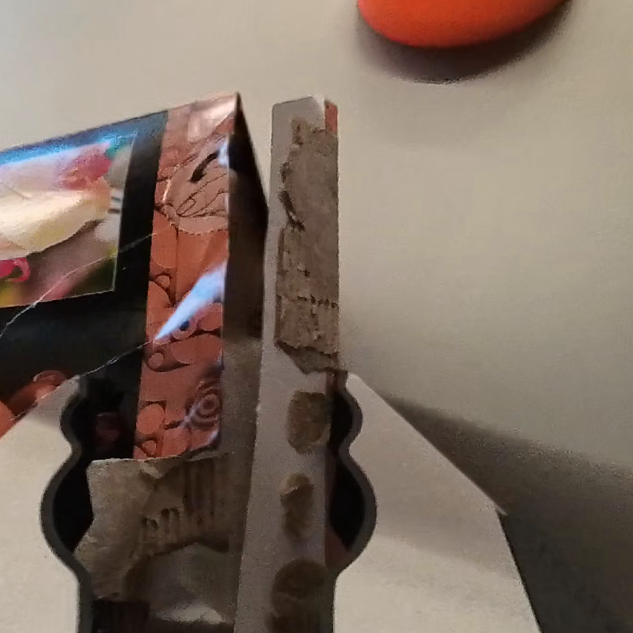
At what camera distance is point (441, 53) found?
30.5cm

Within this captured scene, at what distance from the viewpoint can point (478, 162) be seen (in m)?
0.27

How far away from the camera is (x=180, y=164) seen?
17.5cm

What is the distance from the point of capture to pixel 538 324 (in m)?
0.23

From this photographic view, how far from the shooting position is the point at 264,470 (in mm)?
119

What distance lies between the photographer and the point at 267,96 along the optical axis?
30.9 centimetres

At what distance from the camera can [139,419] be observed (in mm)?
135

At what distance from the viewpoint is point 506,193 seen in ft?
0.85
